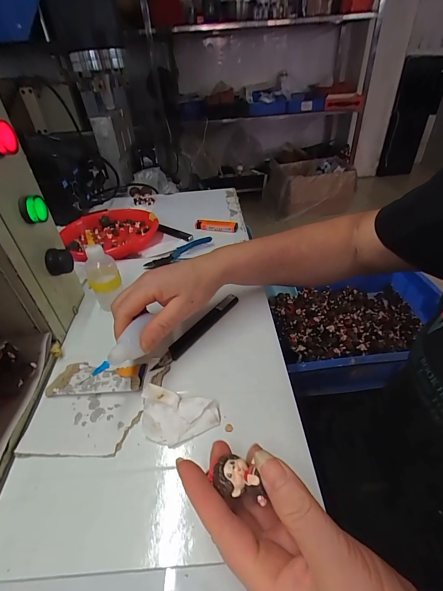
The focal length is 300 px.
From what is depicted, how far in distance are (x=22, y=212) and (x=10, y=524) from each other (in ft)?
0.888

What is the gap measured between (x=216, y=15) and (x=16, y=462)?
1.778 metres

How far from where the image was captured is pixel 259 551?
16.5 centimetres

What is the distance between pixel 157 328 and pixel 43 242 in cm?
17.5

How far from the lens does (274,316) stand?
2.800 feet

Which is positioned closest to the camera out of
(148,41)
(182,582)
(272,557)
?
(272,557)

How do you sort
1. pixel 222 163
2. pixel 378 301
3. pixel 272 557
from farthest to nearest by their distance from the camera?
pixel 222 163 > pixel 378 301 > pixel 272 557

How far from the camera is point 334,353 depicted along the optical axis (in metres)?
0.732

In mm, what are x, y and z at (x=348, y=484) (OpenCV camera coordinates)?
(119, 178, 284)

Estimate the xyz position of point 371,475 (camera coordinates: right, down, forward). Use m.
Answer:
(0.138, 0.166, 0.277)

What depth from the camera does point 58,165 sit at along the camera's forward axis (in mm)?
616

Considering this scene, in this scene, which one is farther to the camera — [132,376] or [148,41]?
[148,41]

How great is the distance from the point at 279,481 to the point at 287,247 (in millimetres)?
248

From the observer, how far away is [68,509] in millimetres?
230

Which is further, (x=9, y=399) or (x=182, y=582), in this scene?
(x=9, y=399)

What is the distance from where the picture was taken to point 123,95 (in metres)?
0.773

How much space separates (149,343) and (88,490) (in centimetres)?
12.7

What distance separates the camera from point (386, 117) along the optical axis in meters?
2.341

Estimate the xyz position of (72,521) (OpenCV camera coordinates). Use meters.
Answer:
(-0.112, 0.170, 0.224)

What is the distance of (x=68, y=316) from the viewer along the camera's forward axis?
0.390 meters

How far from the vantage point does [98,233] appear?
58.0 centimetres

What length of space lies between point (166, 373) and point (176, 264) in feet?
0.378

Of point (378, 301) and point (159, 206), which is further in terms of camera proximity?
point (378, 301)
